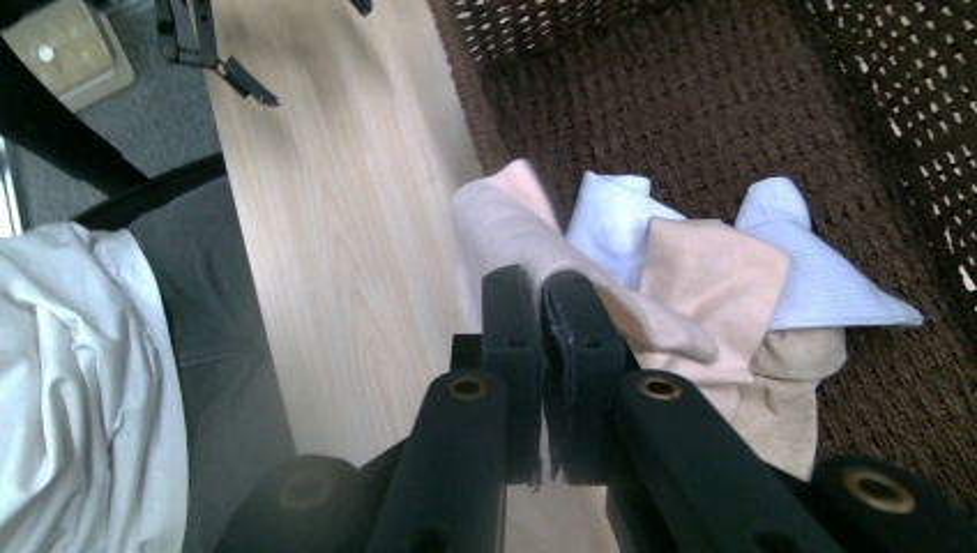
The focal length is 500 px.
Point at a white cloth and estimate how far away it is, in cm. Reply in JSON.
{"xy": [809, 270], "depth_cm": 28.9}
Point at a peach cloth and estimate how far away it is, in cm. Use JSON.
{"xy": [694, 286], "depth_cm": 28.5}
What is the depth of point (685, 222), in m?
0.294
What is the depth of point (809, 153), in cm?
33.5
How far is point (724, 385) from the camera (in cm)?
27.4
